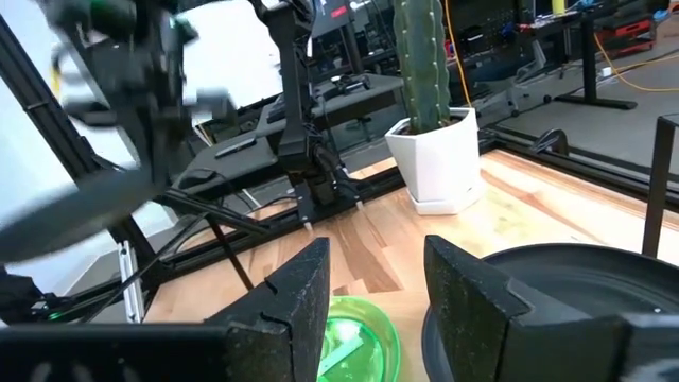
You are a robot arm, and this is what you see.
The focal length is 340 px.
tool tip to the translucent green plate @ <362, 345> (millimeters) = 241
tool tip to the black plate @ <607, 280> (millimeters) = 273
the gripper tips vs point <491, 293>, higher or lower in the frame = higher
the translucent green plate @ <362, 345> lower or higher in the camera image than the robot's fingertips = lower
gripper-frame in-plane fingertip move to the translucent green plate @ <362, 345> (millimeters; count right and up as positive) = [4, -189]
